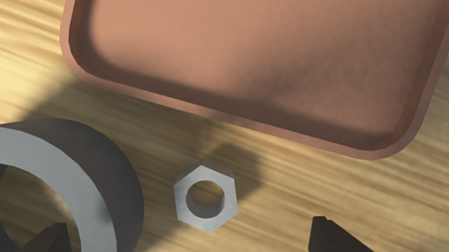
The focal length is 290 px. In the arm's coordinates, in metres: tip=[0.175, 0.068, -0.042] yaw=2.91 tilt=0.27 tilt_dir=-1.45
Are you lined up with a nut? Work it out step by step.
Nut: pixel (197, 211)
Where the gripper would land: (199, 188)
Offset right in the image ≈ -0.001 m
Offset up in the image ≈ -0.009 m
Image right, in the arm's axes = (cos(yaw), sin(yaw)) = (cos(2.91), sin(2.91)) = (-0.973, 0.230)
Image up, in the arm's axes = (-sin(yaw), cos(yaw)) = (-0.230, -0.973)
Move = offset right · image right + offset up · image up = -0.001 · (-0.973, 0.230) + (-0.009) · (-0.230, -0.973) = (0.003, 0.009) m
Goal = tip + move = (0.175, 0.068) + (0.003, 0.009) = (0.178, 0.077) m
Length of the move = √(0.003² + 0.009²) = 0.009 m
Lined up (within 0.02 m)? 0.009 < 0.02, so yes
